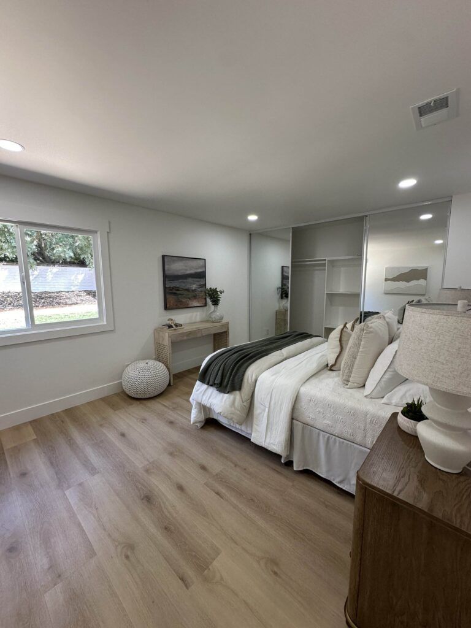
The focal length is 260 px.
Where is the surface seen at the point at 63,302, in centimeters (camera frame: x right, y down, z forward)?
(-198, -14, 294)

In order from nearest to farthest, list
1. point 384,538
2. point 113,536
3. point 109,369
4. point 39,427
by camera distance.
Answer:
point 384,538, point 113,536, point 39,427, point 109,369

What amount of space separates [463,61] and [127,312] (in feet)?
11.6

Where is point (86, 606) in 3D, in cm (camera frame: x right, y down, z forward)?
(-68, 132, 116)

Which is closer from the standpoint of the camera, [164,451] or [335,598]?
[335,598]

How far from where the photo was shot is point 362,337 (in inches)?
74.7

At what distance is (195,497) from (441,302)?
2.80m

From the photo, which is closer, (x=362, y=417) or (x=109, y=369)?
(x=362, y=417)

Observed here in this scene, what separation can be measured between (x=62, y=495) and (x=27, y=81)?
2.46m

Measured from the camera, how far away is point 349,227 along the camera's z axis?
13.9 feet

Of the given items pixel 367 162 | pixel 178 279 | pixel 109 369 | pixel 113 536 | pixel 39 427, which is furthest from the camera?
pixel 178 279

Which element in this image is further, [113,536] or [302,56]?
[113,536]

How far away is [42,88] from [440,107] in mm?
2151

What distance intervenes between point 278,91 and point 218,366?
1.98 m

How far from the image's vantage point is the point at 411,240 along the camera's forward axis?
3.24m

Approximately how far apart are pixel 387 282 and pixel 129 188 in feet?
11.1

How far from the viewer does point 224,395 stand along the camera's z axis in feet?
7.27

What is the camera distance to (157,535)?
1480 mm

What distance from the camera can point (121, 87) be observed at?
51.4 inches

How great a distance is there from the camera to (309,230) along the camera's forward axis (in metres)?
4.68

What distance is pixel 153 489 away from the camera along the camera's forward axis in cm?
180

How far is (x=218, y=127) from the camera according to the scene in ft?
5.41

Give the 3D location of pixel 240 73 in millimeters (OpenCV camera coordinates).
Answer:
(25, -1149, 1221)
